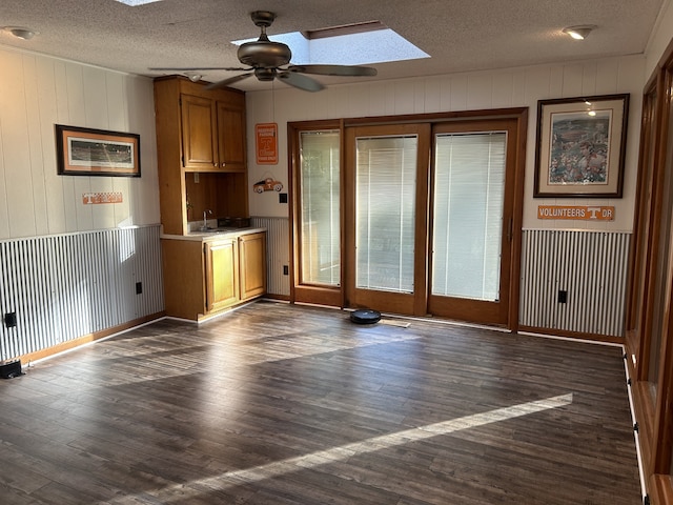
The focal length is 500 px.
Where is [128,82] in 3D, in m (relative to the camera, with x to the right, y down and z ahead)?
(-1.93, -1.57, 4.65)

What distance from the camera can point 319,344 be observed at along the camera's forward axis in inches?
171

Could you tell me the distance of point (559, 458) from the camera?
2568mm

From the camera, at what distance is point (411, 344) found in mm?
4340

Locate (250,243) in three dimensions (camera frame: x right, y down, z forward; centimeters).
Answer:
(-96, -10, 560)

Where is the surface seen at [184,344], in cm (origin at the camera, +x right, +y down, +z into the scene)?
(-133, 80, 439)

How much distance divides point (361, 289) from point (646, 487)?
11.3 ft

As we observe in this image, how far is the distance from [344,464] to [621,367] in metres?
2.46

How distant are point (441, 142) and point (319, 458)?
3321 mm

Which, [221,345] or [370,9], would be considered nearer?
[370,9]

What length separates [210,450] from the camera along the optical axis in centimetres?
267

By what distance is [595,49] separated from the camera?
385 centimetres

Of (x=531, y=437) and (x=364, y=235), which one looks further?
(x=364, y=235)

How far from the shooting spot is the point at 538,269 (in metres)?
4.54

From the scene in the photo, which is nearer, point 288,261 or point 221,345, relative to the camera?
point 221,345

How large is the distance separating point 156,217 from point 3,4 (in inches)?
97.2

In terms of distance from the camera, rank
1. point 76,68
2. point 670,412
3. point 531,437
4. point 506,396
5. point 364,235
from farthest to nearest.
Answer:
point 364,235 > point 76,68 > point 506,396 > point 531,437 > point 670,412

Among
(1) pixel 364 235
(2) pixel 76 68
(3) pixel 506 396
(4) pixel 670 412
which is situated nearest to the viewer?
(4) pixel 670 412

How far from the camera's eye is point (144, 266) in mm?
4941

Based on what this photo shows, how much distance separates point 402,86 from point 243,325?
2.81 meters

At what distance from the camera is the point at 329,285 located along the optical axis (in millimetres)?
5637

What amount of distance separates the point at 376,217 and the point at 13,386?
3.46 m

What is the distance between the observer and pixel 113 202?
4582 mm
